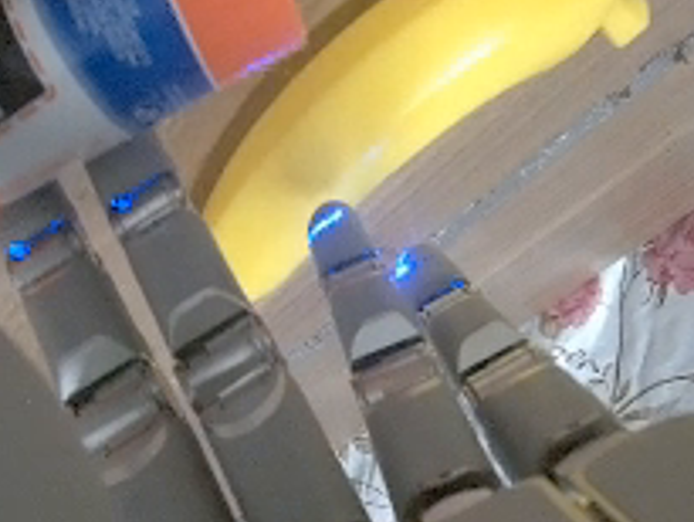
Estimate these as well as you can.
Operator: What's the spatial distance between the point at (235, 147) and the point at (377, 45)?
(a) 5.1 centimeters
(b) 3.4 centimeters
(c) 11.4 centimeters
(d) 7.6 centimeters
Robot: (a) 5.1 centimeters
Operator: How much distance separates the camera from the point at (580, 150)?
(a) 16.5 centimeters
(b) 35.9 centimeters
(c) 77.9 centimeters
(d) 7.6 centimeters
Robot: (b) 35.9 centimeters
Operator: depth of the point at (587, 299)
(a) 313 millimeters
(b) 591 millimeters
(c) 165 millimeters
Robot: (b) 591 millimeters
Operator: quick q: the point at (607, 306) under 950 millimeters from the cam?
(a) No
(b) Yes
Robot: (b) Yes
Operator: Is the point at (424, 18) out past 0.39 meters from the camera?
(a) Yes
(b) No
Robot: (b) No
